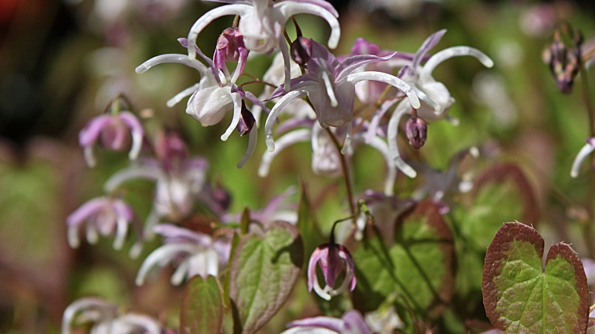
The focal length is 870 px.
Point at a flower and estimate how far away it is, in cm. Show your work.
Location: (331, 89)
Edges: (267, 118), (396, 77)
Apparent span = √((396 - 267)² + (118 - 77)²) = 135 px
Actual span ≈ 3.3 cm
Depth = focal length × actual span / apparent span = 870 × 3.3 / 135 = 21.3 cm
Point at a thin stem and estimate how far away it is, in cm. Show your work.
Location: (344, 175)
Edges: (328, 128), (354, 224)
Apparent span = √((354 - 328)² + (224 - 128)²) = 99 px
Actual span ≈ 2.7 cm
Depth = focal length × actual span / apparent span = 870 × 2.7 / 99 = 23.7 cm
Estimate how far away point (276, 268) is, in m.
0.234
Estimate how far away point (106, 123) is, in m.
0.277
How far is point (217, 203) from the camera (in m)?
0.293
